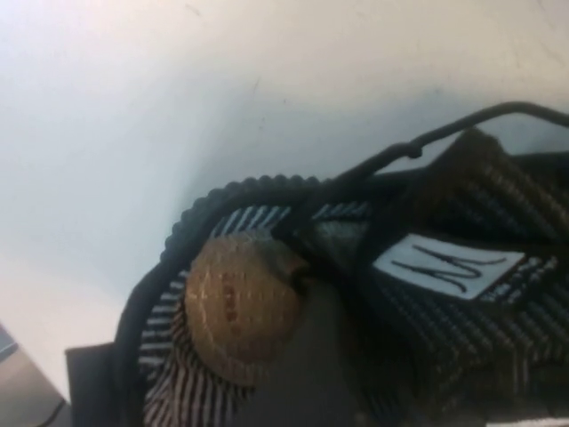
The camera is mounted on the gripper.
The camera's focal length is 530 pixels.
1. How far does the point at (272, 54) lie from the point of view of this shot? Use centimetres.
It's roughly 21.6 centimetres from the lens.
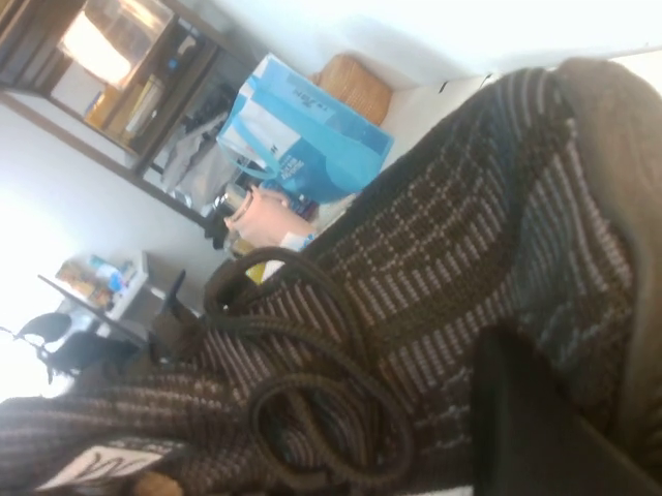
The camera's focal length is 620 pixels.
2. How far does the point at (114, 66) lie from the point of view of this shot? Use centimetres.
It's roughly 166.8 centimetres from the lens.
